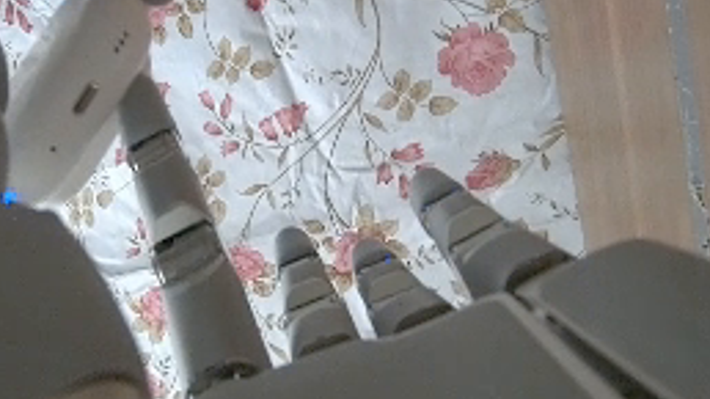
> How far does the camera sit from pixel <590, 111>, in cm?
Looks like 51.2 centimeters.
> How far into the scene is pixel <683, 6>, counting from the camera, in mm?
I'd say 315 millimeters.
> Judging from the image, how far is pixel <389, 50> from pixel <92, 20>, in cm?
48.5 centimeters or so.
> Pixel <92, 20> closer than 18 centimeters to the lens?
yes
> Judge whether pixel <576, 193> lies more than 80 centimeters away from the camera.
no
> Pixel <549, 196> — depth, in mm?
Somewhere near 628 millimeters.
